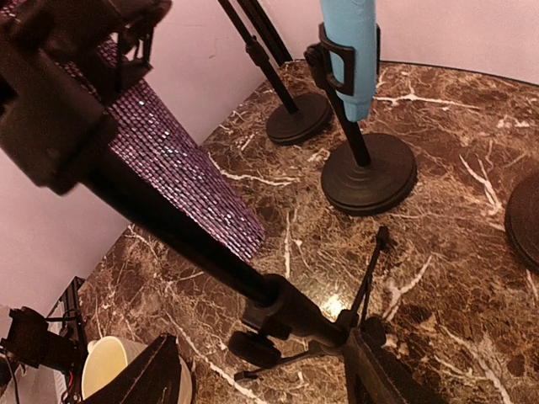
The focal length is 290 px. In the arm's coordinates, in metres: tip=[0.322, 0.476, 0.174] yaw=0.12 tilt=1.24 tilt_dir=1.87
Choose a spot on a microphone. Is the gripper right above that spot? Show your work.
Microphone: pixel (169, 151)
Going straight down, the gripper lands at: (277, 355)
Gap right in the image ~ -0.023 m
Gap up in the image ~ 0.075 m
Image right, in the arm's axes = (cos(yaw), sin(yaw)) = (cos(0.12), sin(0.12)) = (0.993, 0.120)
Image up, in the arm's axes = (-sin(yaw), cos(yaw)) = (-0.120, 0.993)
Move = gap right * image right + gap up * image up = -0.023 * (0.993, 0.120) + 0.075 * (-0.120, 0.993) = (-0.032, 0.072) m
Target = tip + move = (0.322, 0.476) + (-0.032, 0.072) = (0.290, 0.548) m
Length of the move = sqrt((-0.032)**2 + 0.072**2) = 0.079 m
Lined up (within 0.02 m)? 0.079 >= 0.02, so no
